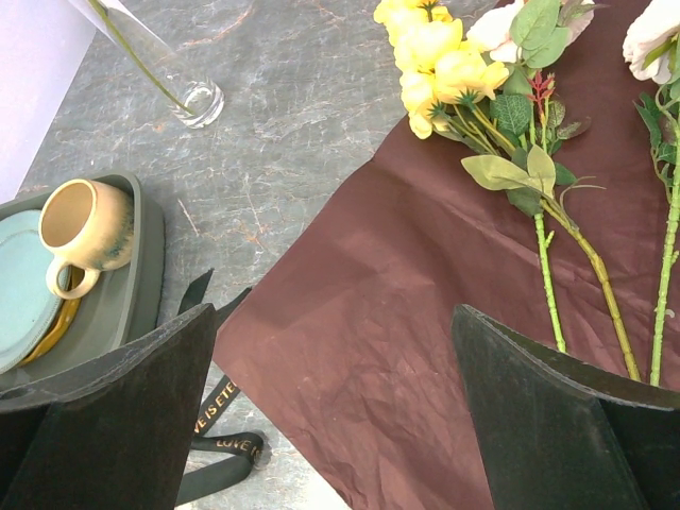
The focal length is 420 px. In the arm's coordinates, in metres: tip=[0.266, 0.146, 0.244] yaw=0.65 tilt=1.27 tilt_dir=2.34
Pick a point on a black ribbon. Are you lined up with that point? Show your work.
Black ribbon: at (220, 475)
Going straight down, the gripper lands at: (435, 375)
Error right in the picture ~ -0.207 m
Error up in the picture ~ -0.080 m
Picture right, in the arm's axes = (cos(yaw), sin(yaw)) = (cos(0.65), sin(0.65)) = (0.796, 0.605)
Picture up, in the arm's axes = (-sin(yaw), cos(yaw)) = (-0.605, 0.796)
Move = error right * picture right + error up * picture up = -0.207 * (0.796, 0.605) + (-0.080) * (-0.605, 0.796) = (-0.116, -0.189) m
Target = tip + move = (0.266, 0.146) + (-0.116, -0.189) = (0.150, -0.043) m
Length of the move = sqrt((-0.116)**2 + (-0.189)**2) = 0.222 m
Lined up (within 0.02 m)? 0.222 >= 0.02, so no
